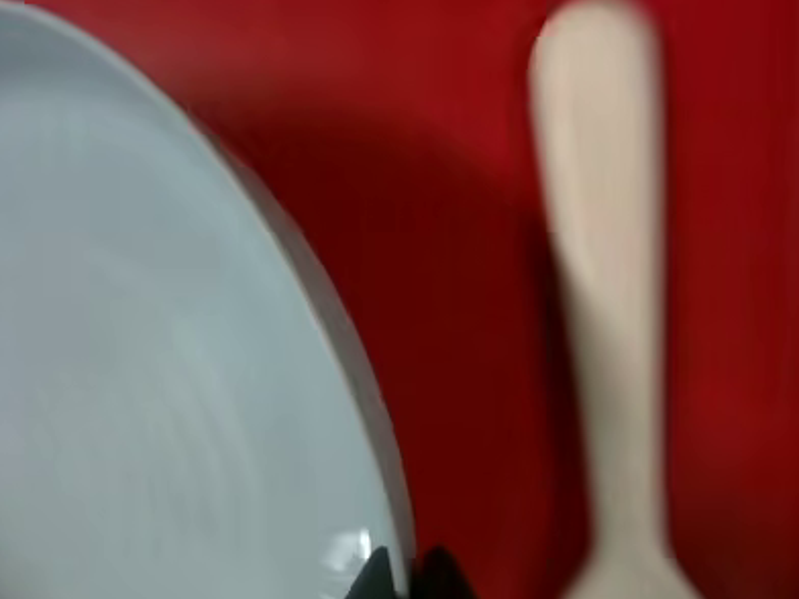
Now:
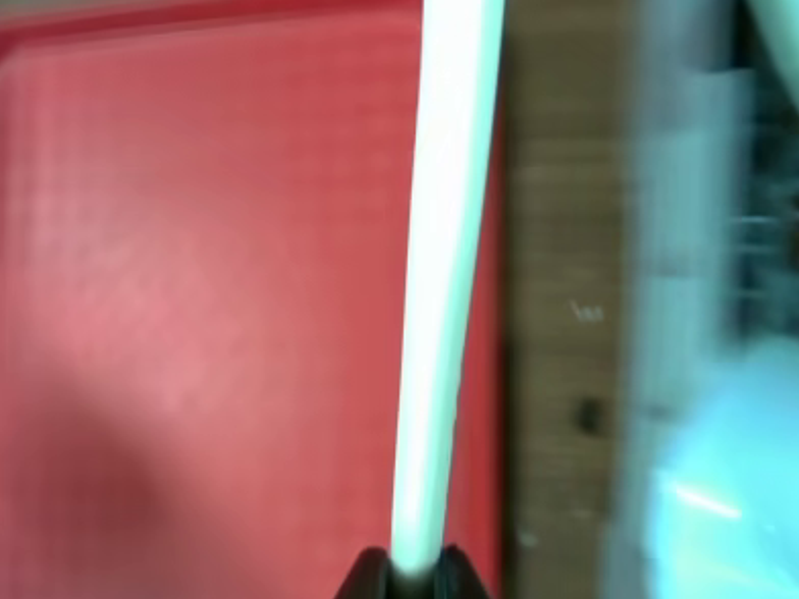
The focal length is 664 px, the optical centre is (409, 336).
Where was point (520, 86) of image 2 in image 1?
out of view
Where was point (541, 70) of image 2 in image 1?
out of view
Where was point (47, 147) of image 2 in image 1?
out of view
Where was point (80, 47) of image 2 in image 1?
out of view
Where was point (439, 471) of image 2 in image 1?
moved
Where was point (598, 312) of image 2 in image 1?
out of view
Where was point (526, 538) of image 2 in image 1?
out of view
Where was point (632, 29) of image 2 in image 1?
out of view
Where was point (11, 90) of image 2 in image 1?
out of view
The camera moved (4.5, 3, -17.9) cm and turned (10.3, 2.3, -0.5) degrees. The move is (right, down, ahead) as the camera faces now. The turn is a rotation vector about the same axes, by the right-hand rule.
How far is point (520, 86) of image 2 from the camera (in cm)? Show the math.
Same point in image 1: out of view, so can't triangulate
Depth: about 30.9 cm
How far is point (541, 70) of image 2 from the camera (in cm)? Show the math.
Same point in image 1: out of view, so can't triangulate
Depth: about 30.7 cm
